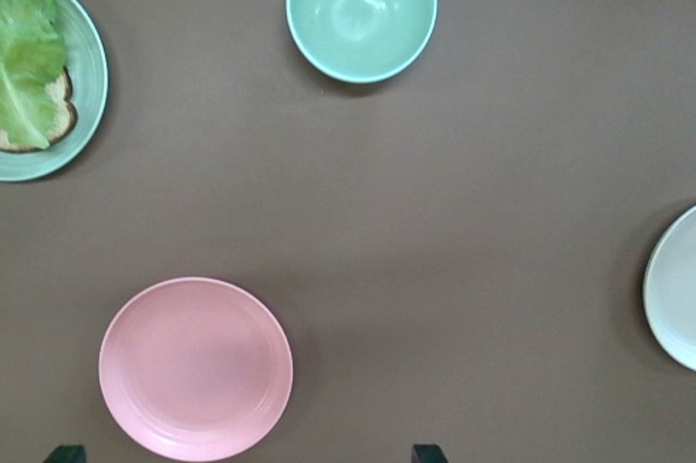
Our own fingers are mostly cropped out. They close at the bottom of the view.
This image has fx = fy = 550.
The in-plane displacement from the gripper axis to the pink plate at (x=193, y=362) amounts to 8.9 cm to the left and 9.6 cm down.
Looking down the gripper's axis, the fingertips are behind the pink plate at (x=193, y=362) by 41.7 cm.
